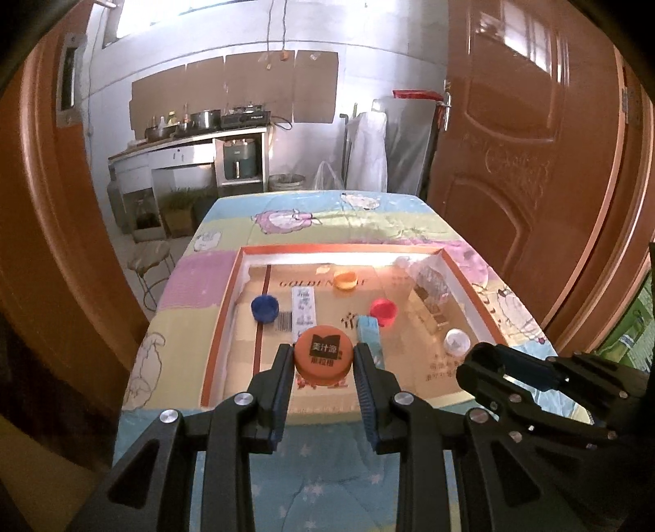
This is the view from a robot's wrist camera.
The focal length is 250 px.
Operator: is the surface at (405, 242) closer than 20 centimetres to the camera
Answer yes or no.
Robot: No.
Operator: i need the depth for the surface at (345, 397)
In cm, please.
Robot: 20.6 centimetres.
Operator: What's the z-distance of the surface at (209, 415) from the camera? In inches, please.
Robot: 2.8 inches.
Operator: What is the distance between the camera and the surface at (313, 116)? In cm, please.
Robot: 167.7 centimetres.
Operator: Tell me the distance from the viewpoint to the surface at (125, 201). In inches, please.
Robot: 55.2 inches.
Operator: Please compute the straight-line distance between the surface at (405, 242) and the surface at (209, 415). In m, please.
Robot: 0.419 metres.
